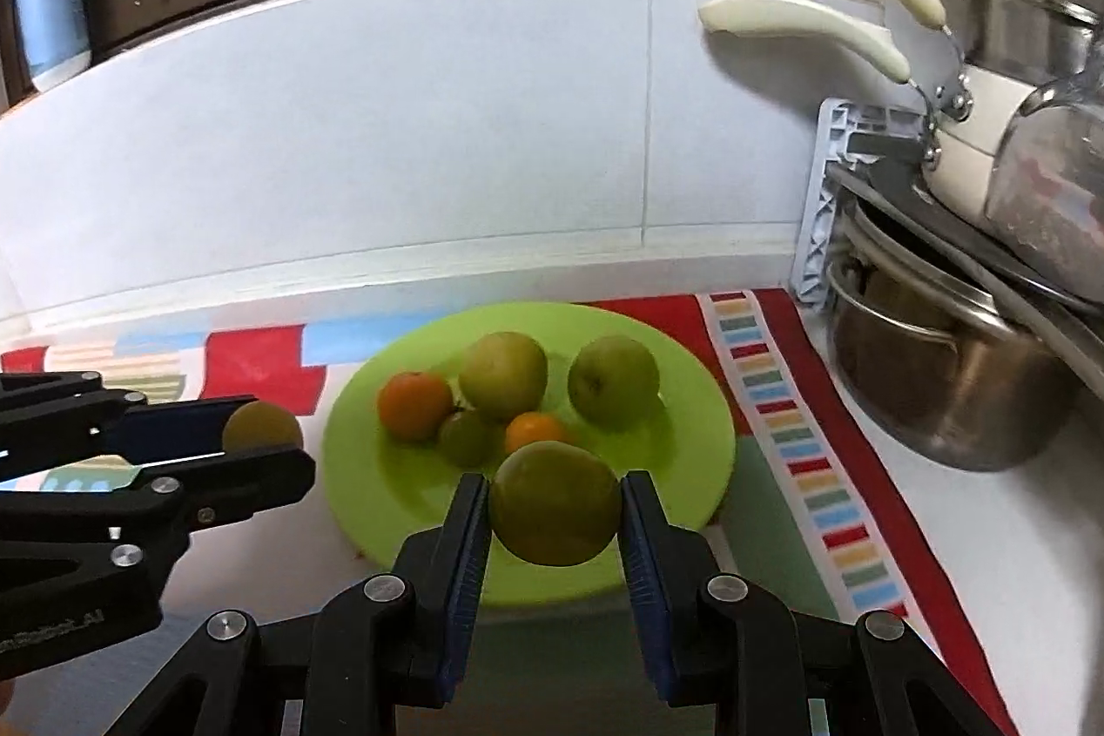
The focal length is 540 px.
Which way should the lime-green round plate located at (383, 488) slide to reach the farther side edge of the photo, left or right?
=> Right
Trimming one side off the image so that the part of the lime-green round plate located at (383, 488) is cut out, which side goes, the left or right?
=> Left
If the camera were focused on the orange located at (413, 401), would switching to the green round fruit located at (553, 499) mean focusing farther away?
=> No
